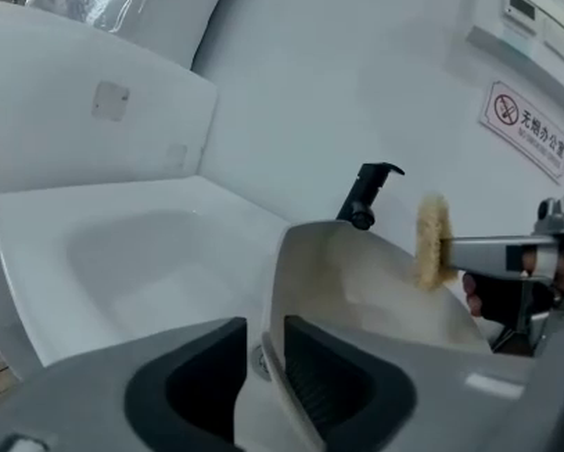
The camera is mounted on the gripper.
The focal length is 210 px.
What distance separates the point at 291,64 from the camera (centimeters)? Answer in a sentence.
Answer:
From the lens, the point at 291,64 is about 38cm away.
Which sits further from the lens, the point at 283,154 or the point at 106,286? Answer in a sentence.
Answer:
Of the point at 106,286 and the point at 283,154, the one farther from the camera is the point at 283,154.
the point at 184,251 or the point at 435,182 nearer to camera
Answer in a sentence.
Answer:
Of the point at 184,251 and the point at 435,182, the lower depth value goes to the point at 184,251.
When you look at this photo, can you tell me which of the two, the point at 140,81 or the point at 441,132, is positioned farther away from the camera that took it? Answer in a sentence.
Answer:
Depth comparison of the point at 140,81 and the point at 441,132: the farther is the point at 441,132.
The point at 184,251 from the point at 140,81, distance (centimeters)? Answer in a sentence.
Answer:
The vector from the point at 184,251 to the point at 140,81 has a length of 30cm.
